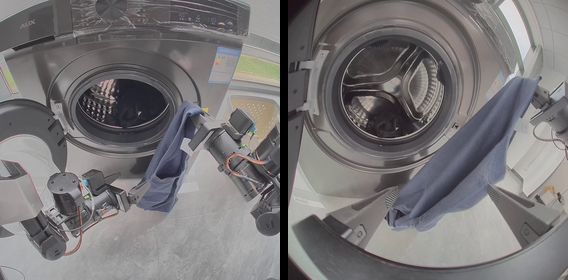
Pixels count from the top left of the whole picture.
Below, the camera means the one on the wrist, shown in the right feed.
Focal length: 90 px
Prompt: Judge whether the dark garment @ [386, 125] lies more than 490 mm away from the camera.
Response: no

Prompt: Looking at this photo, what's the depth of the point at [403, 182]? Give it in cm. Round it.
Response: 38 cm

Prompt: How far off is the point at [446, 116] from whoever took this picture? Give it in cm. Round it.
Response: 26 cm

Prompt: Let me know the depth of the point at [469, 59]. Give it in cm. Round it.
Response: 17 cm

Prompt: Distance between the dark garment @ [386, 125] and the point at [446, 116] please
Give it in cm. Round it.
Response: 23 cm

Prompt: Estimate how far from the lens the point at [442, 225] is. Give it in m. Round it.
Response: 0.40 m

